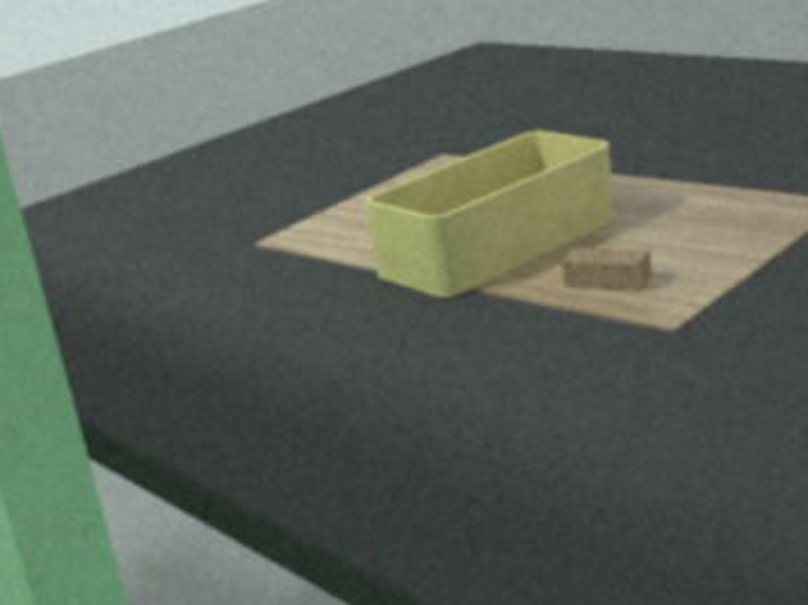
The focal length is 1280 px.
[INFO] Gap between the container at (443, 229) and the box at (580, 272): 45 mm
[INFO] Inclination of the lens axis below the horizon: 23 deg
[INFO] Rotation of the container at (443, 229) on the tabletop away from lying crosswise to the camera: 40 deg
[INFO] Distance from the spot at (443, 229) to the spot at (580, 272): 92 mm
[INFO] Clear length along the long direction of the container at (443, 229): 166 mm
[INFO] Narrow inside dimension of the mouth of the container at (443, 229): 75 mm
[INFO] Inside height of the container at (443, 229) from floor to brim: 53 mm
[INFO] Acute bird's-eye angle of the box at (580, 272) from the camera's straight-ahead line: 61 deg
